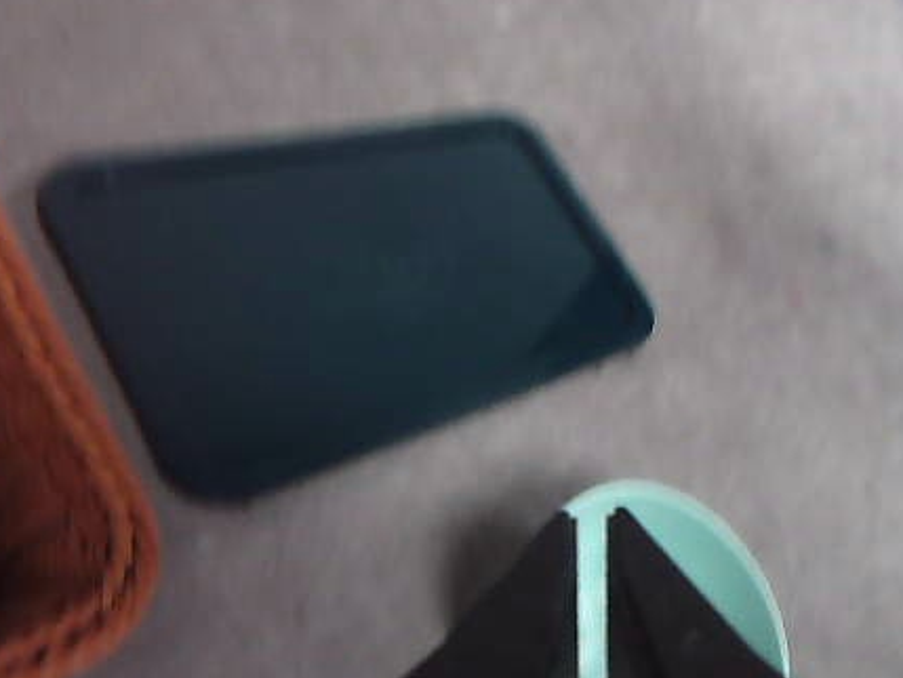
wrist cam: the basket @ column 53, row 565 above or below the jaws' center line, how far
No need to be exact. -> 0.10m down
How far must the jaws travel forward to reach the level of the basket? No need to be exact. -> Roughly 0.14m
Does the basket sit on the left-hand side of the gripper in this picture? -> Yep
